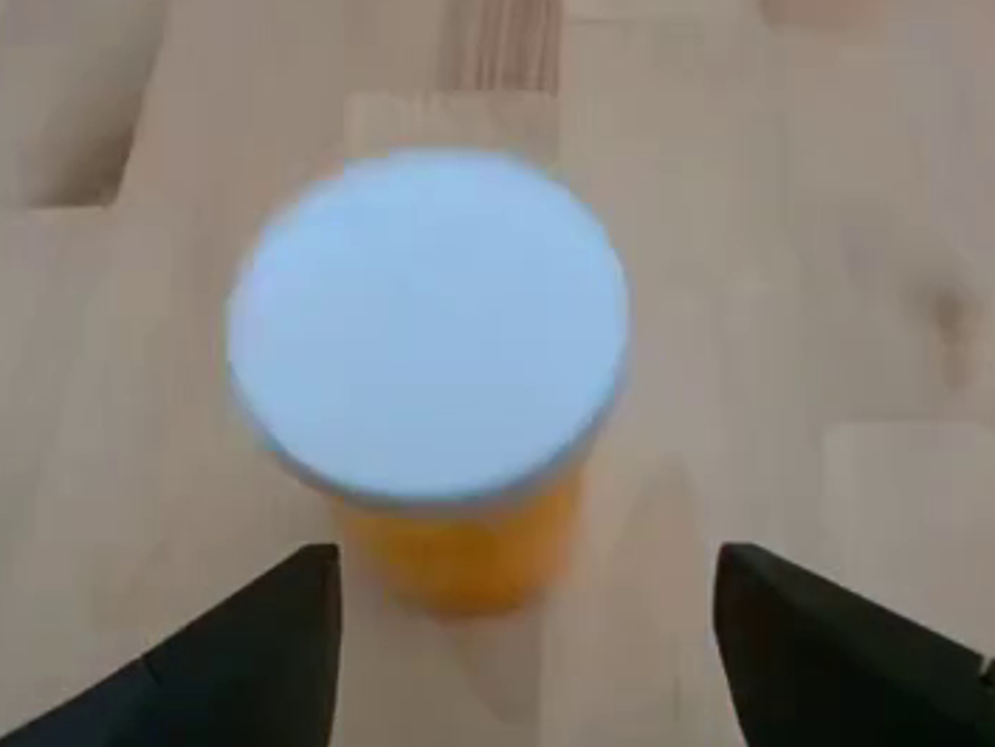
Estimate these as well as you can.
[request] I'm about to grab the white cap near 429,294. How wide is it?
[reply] 4.2 centimeters.
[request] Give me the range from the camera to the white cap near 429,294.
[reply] 9.8 centimeters.
